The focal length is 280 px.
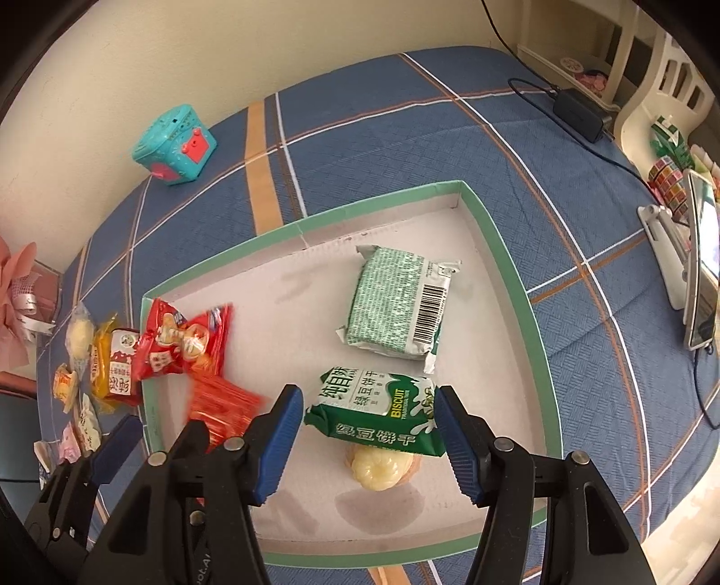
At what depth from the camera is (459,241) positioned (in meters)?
0.186

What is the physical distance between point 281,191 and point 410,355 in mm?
181

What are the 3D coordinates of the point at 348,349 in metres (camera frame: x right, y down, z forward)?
(-0.011, 0.022, 0.181)

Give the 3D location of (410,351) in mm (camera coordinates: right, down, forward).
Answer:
(25, 19, 150)

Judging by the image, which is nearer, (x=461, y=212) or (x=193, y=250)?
(x=461, y=212)

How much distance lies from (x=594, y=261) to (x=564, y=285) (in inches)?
1.76

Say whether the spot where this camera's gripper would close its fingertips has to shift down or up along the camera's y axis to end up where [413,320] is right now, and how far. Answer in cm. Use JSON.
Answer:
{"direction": "up", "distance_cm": 3.4}

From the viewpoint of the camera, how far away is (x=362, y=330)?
0.512ft

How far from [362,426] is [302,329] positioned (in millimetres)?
89

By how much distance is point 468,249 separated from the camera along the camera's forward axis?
0.602ft

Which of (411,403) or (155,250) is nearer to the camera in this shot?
(411,403)

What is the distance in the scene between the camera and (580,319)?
15.7 centimetres

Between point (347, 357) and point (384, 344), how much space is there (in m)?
0.038

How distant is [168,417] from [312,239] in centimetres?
20.3

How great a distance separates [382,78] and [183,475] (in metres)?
0.408

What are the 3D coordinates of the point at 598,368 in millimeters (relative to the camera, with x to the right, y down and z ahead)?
(171, 38, 146)

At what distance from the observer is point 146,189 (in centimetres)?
29.4

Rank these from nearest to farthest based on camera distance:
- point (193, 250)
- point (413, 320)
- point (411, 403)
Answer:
point (411, 403), point (413, 320), point (193, 250)

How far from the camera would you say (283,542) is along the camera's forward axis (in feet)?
0.505

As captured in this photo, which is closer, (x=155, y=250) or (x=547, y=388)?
(x=547, y=388)

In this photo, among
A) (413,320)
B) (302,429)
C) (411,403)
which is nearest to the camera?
(411,403)

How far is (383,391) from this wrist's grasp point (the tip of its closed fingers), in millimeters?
10

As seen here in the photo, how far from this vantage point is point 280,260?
0.679ft

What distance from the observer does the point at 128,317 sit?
0.234m

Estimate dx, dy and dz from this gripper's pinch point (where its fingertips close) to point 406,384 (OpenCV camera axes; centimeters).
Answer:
(2.0, -0.2, 0.8)

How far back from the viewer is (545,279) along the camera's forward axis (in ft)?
0.555

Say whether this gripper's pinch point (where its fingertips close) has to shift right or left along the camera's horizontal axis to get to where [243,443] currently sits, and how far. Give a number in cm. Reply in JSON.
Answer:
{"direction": "left", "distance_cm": 4.0}
